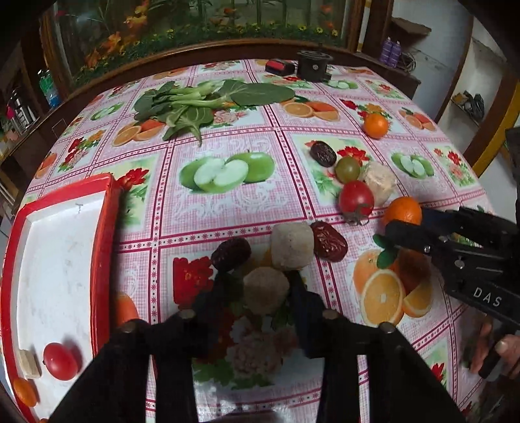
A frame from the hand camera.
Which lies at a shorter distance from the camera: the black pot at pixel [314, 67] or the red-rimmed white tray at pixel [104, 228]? the red-rimmed white tray
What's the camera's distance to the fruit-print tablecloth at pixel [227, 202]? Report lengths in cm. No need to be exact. 16 centimetres
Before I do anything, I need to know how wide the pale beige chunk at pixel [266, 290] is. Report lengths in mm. 24 millimetres
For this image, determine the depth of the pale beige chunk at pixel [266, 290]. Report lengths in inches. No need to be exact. 4 inches
